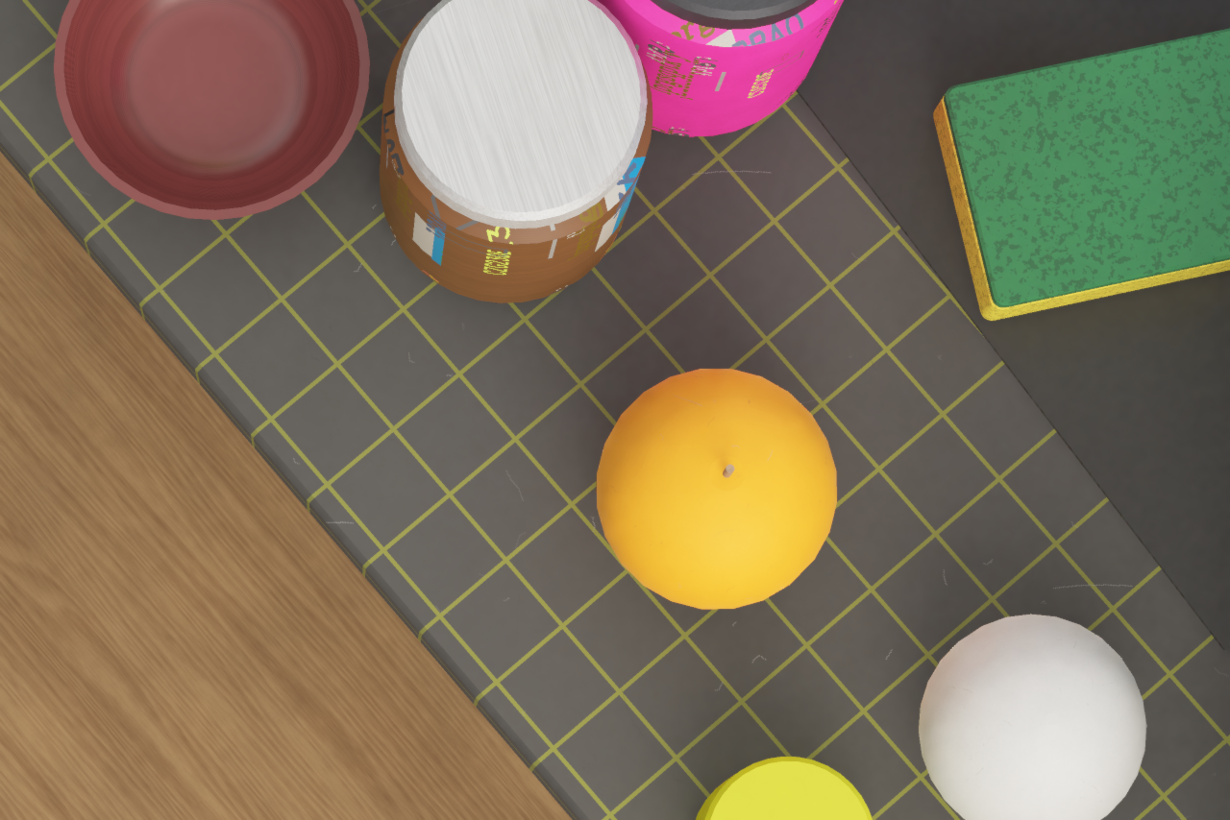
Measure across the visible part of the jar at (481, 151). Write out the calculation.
Actual size ≈ 7.5 cm
Edge pixels: (381, 151), (646, 151)
Apparent size = 646 − 381 = 265 px
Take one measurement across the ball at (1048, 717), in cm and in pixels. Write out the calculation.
Actual size ≈ 6.5 cm
Edge pixels: (920, 717), (1144, 717)
Apparent size = 1144 − 920 = 224 px
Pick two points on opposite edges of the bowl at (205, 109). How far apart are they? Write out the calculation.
Actual size ≈ 9.0 cm
Edge pixels: (61, 109), (362, 109)
Apparent size = 362 − 61 = 301 px
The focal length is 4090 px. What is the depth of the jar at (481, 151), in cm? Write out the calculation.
Depth = focal length × actual size / apparent size = 4090 × 7.5 / 265 = 115.8 cm
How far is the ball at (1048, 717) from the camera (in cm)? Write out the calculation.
Depth = focal length × actual size / apparent size = 4090 × 6.5 / 224 = 118.7 cm
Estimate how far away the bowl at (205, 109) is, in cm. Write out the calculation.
Depth = focal length × actual size / apparent size = 4090 × 9.0 / 301 = 122.3 cm
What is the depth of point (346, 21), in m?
1.23
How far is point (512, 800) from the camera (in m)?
1.87
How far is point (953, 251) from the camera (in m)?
1.26
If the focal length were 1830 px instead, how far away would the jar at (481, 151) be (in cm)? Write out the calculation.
Depth = focal length × actual size / apparent size = 1830 × 7.5 / 265 = 51.8 cm
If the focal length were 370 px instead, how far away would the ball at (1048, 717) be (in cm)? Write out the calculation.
Depth = focal length × actual size / apparent size = 370 × 6.5 / 224 = 10.7 cm
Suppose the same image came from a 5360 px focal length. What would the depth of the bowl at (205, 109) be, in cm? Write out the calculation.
Depth = focal length × actual size / apparent size = 5360 × 9.0 / 301 = 160.3 cm
